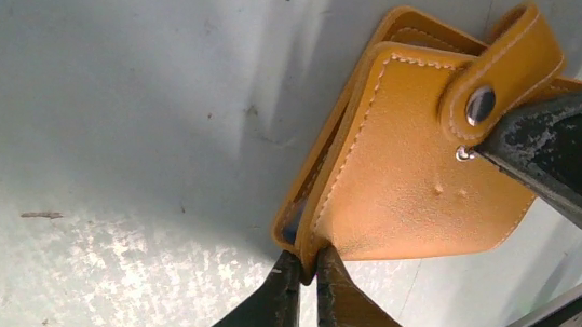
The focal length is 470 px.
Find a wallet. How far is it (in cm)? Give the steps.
Location: (396, 196)
Edges: (376, 259), (509, 11)
Apparent size = sqrt((509 - 376)**2 + (259 - 11)**2) = 281 px
Actual size ~ 8.2 cm
Depth = focal length * actual size / apparent size = 470 * 8.2 / 281 = 13.7 cm
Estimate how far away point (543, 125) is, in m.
0.121
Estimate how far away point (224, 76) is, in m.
0.095
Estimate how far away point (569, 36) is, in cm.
14.7
